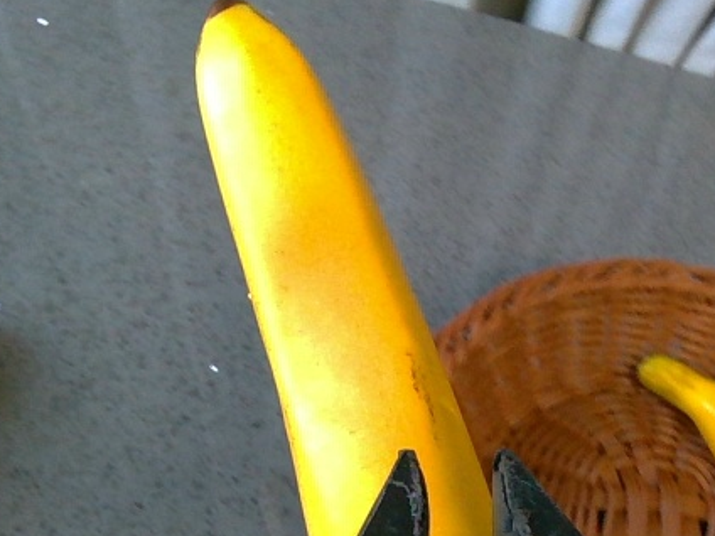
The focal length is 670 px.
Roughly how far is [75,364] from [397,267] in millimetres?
231

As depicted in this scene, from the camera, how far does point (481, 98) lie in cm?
45.7

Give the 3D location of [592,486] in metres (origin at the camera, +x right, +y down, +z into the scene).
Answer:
(0.099, 0.092, 0.269)

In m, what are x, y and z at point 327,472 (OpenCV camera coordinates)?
(-0.005, 0.033, 0.106)

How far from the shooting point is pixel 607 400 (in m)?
0.300

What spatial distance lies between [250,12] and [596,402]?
0.742ft

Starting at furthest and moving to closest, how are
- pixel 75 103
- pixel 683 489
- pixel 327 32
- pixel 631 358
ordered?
pixel 327 32, pixel 75 103, pixel 631 358, pixel 683 489

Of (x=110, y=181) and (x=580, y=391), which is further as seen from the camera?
(x=110, y=181)

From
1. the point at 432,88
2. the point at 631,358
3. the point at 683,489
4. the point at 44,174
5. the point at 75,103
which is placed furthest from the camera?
the point at 432,88

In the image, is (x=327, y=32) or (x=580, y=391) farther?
(x=327, y=32)

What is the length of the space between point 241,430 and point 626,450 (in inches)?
6.70

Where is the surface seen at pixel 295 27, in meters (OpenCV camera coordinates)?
(-0.042, -0.168, 0.490)

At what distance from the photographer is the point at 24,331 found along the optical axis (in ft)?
1.047

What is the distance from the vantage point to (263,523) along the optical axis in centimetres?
27.1

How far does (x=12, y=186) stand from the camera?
0.375 meters

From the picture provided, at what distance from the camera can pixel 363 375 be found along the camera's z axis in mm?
111

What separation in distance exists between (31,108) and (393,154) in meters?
0.214

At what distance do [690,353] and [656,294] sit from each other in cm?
3.5

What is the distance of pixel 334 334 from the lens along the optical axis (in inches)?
4.56

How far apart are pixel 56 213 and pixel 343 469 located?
309 millimetres

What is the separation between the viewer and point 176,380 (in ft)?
1.014

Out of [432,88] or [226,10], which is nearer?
[226,10]

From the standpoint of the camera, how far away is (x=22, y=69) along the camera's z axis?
1.430 feet
